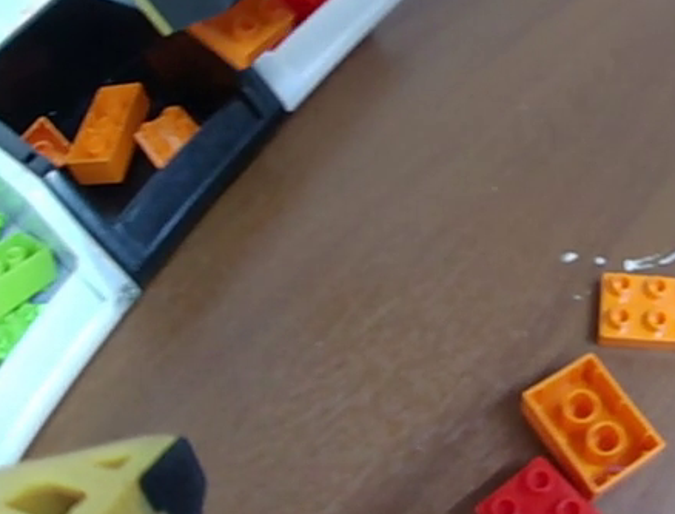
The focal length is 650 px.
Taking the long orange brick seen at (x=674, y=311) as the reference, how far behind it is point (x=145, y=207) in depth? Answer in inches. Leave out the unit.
1.7
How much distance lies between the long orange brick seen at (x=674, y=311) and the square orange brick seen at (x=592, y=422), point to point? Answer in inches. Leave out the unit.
2.6
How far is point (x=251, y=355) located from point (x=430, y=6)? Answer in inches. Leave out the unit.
10.3
